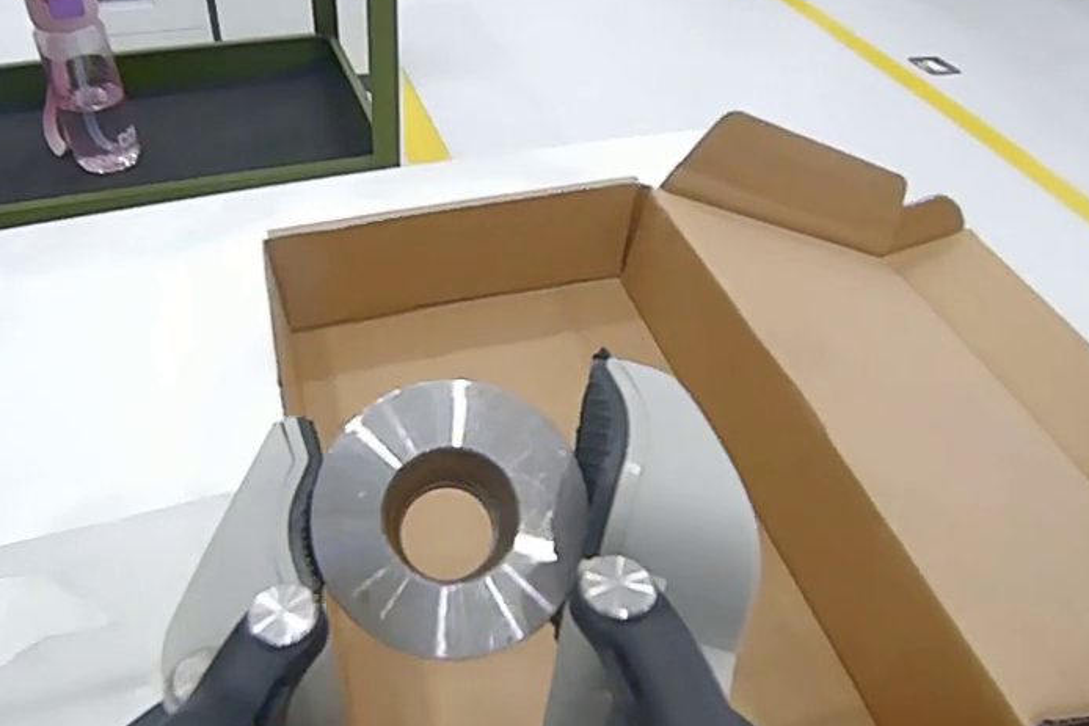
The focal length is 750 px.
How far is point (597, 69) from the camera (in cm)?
194.9
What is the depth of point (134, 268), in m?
0.475
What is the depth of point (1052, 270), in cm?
143.7
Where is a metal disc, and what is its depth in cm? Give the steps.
Position in the image: (378, 598)
Endpoints: (419, 658), (472, 384)
Apparent size = sqrt((472 - 419)**2 + (658 - 384)**2) = 279 px
Physical size ~ 4.1 cm
Distance = focal length * physical size / apparent size = 750 * 4.1 / 279 = 11.0 cm
